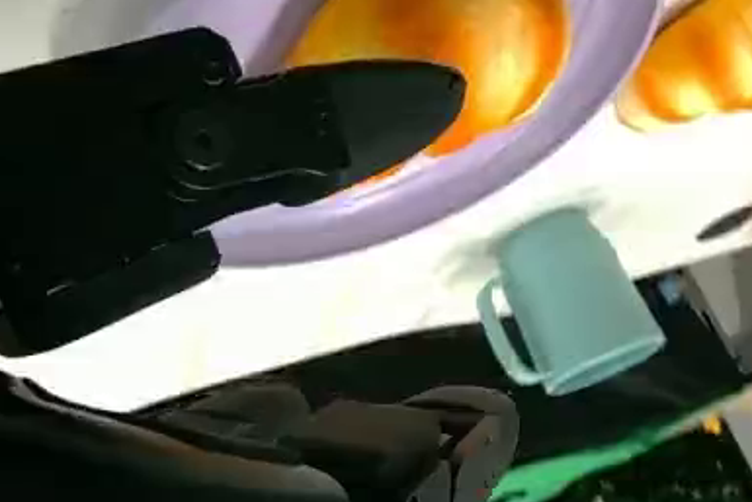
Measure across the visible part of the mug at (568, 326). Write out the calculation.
Real span ≈ 11.0 cm
Endpoints: (513, 232), (599, 379)
Apparent span = √((599 − 513)² + (379 − 232)²) = 170 px
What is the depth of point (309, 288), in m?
0.44
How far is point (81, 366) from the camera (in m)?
0.42
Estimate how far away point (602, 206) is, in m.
0.49
